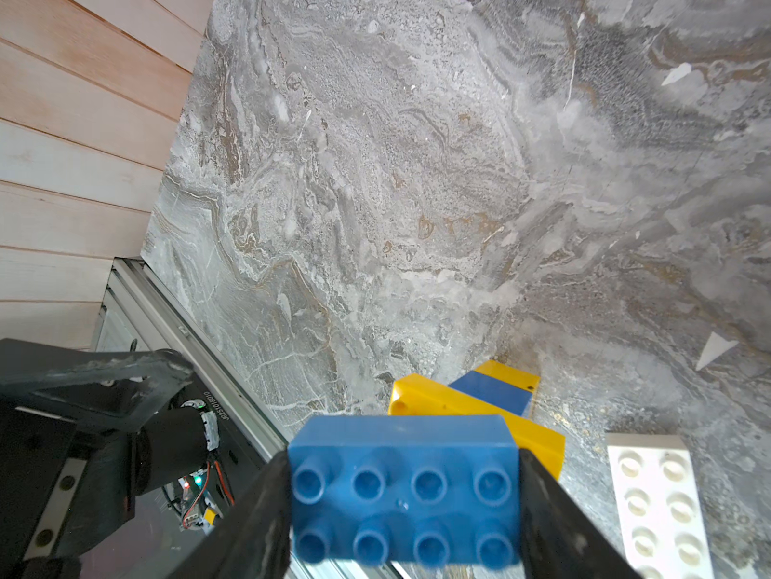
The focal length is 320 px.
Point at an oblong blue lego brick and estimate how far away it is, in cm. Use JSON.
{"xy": [463, 449], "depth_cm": 8.3}
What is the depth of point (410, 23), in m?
0.249
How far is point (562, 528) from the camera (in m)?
0.066
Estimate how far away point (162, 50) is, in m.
0.406
